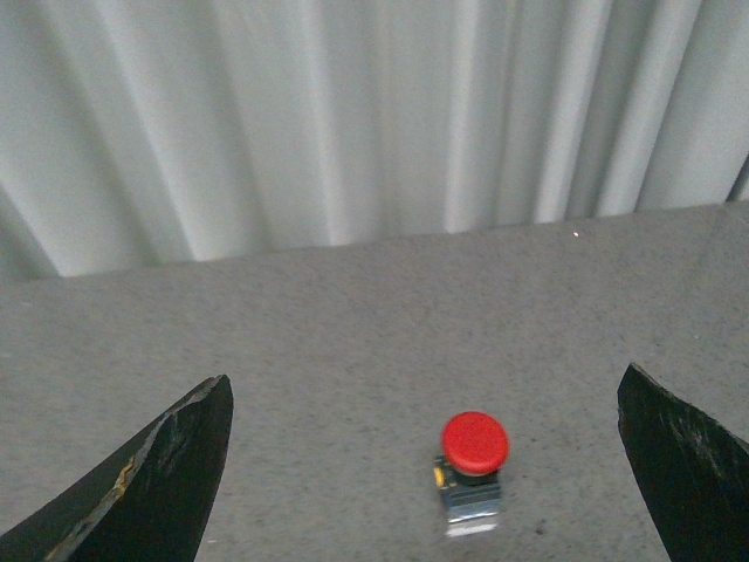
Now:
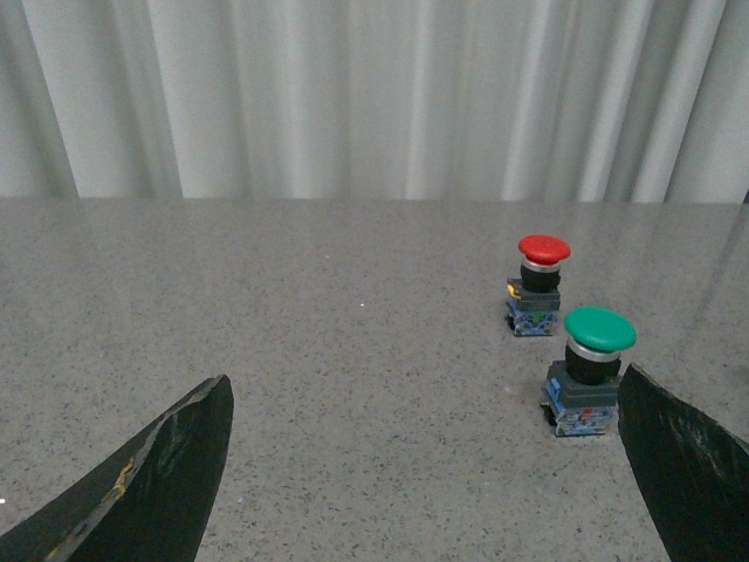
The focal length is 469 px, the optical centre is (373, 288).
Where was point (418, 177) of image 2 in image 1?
[340, 216]
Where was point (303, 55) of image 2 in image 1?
[161, 90]
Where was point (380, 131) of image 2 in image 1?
[285, 167]
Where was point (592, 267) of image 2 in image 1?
[550, 355]
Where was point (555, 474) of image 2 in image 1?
out of view
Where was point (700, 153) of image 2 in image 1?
[677, 152]
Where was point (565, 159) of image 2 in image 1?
[517, 173]
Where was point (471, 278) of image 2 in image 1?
[400, 399]
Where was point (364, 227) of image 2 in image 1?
[275, 306]
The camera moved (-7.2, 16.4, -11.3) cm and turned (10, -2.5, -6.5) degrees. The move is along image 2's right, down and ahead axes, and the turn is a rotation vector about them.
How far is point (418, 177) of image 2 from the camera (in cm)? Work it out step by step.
In image 1: (340, 216)
Lens distortion: small
With the camera's turn undone = (340, 216) rotated by (-10, 2.5, 6.5) degrees = (364, 296)
Disparity in y = 296 − 177 = 119 px
Pixels from centre = 296 − 288 = 8 px
Depth = (focal length × move down − pixels from centre × move ahead) ÷ disparity = (469 × 16.4 − 8 × (-11.3)) ÷ 119 = (7691.6 − (-90.4)) ÷ 119 = 7782 ÷ 119 = 65.4 cm
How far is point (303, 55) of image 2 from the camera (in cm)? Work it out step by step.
In image 1: (161, 90)
Lens distortion: small
With the camera's turn undone = (161, 90) rotated by (-10, 2.5, 6.5) degrees = (214, 164)
Disparity in y = 164 − 55 = 109 px
Pixels from centre = 164 − 288 = -124 px
Depth = (focal length × move down − pixels from centre × move ahead) ÷ disparity = (469 × 16.4 − (-124) × (-11.3)) ÷ 109 = (7691.6 − 1401.2) ÷ 109 = 6290.4 ÷ 109 = 57.7 cm
